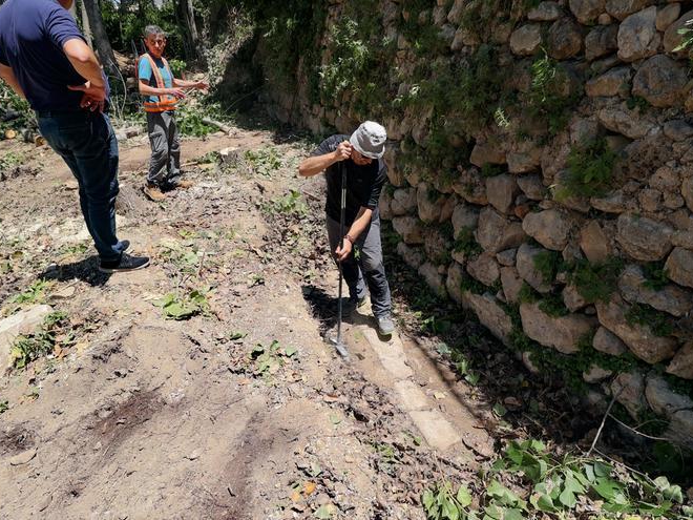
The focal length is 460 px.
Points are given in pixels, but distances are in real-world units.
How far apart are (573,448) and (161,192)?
17.2 ft

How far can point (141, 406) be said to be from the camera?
3.07 m

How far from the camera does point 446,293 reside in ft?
15.0

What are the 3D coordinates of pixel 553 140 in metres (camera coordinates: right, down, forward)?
(1.52, -0.88, 3.37)

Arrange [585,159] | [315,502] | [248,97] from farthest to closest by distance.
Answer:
[248,97]
[585,159]
[315,502]

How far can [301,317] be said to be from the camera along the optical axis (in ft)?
13.6

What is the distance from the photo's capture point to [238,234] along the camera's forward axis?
5.01 m

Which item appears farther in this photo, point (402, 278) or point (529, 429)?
point (402, 278)

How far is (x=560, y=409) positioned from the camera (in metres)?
3.41

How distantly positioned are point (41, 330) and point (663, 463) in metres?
4.38

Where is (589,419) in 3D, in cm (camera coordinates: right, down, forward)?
(173, 114, 327)

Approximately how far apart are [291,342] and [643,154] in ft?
9.18

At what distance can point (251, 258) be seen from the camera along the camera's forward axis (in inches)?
186

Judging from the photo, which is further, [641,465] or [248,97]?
[248,97]

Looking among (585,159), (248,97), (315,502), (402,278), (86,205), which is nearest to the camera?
(315,502)

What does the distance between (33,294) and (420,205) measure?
12.0 ft

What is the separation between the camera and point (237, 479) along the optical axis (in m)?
2.68

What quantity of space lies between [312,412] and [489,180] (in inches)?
94.2

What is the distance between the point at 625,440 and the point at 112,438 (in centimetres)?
336

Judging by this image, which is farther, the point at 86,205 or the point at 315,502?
the point at 86,205

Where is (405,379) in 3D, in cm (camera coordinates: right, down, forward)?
(49, 99, 380)

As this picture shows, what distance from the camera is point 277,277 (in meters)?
4.62

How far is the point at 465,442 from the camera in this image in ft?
10.8
